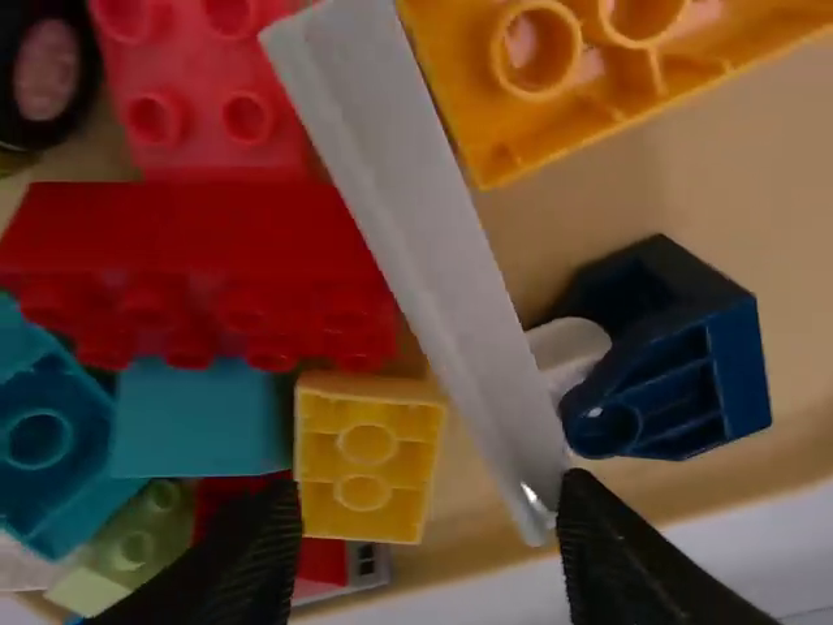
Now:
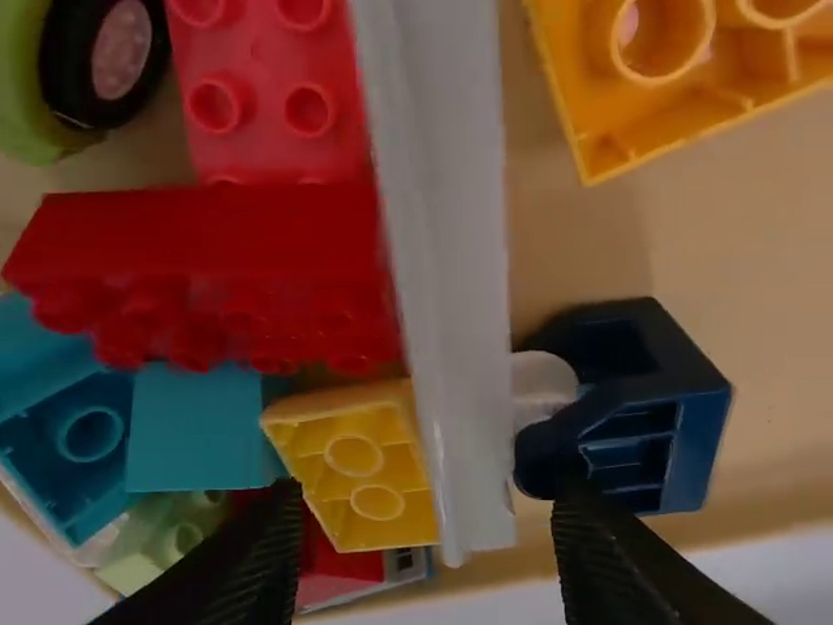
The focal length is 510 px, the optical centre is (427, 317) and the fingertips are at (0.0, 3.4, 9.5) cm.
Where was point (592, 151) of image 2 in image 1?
[487, 160]
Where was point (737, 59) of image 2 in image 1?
[614, 74]
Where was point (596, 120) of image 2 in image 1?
[491, 131]
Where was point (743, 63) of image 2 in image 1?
[619, 78]
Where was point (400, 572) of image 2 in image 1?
[361, 577]
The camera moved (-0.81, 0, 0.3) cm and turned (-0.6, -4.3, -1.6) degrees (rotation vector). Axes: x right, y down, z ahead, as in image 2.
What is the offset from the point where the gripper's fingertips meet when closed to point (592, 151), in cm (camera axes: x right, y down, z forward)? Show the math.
In image 1: (487, 160)
Lens distortion: small
Corrected for the turn = (487, 160) rotated by (0.6, 4.3, 1.6) degrees = (531, 154)
Disparity in x = 531 - 592 = -61 px
Pixels from centre = 531 - 427 = 104 px
Depth = (focal length * move right - pixels from centre * move ahead) / disparity = (510 * (-0.81) - 104 * 0.3) / (-61) = (-413.1 - 31.2) / (-61) = -444.3 / (-61) = 7.3 cm
Right of the camera = (x - centre x) * depth / focal length = (592 - 427) * 7.3 / 510 = 2.4 cm
Down from the camera = (y - centre y) * depth / focal length = (151 - 317) * 7.3 / 510 = -2.4 cm
Offset = (right, down, depth) - fingertips = (2.4, -2.4, 7.3) - (0.0, 3.4, 9.5) = (2.4, -5.8, -2.2) cm
Between the fingers? no
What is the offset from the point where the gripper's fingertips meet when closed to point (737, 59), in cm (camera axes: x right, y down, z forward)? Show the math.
In image 1: (614, 74)
Lens distortion: small
Corrected for the turn = (614, 74) rotated by (0.6, 4.3, 1.6) degrees = (667, 66)
Disparity in x = 667 - 737 = -70 px
Pixels from centre = 667 - 427 = 240 px
Depth = (focal length * move right - pixels from centre * move ahead) / disparity = (510 * (-0.81) - 240 * 0.3) / (-70) = (-413.1 - 72) / (-70) = -485.1 / (-70) = 6.9 cm
Right of the camera = (x - centre x) * depth / focal length = (737 - 427) * 6.9 / 510 = 4.2 cm
Down from the camera = (y - centre y) * depth / focal length = (59 - 317) * 6.9 / 510 = -3.5 cm
Offset = (right, down, depth) - fingertips = (4.2, -3.5, 6.9) - (0.0, 3.4, 9.5) = (4.2, -6.9, -2.6) cm
Between the fingers? no
